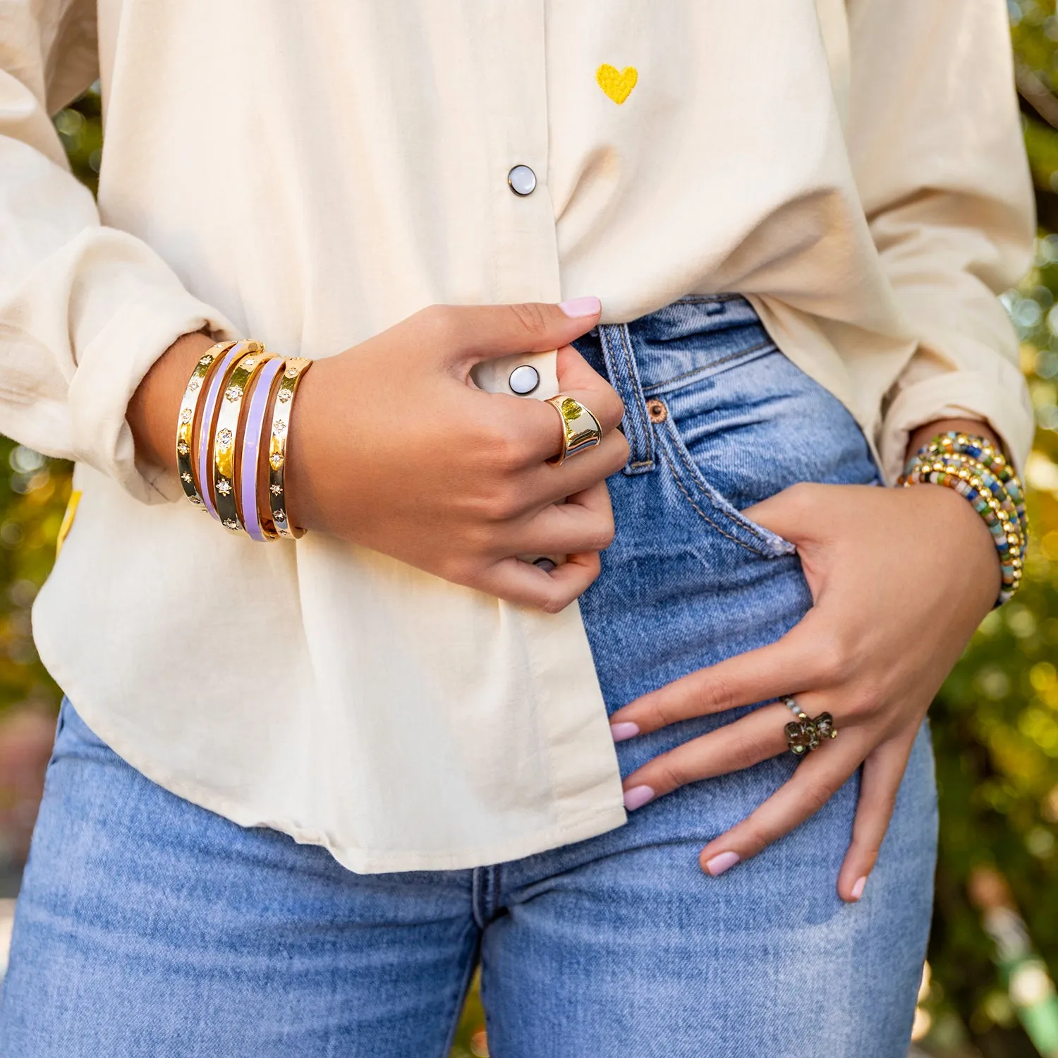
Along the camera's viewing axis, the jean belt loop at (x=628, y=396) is 0.603 m out.
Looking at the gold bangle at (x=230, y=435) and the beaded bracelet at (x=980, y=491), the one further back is the beaded bracelet.
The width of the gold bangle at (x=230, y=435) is 0.008 m.
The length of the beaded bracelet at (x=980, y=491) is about 0.071 m.
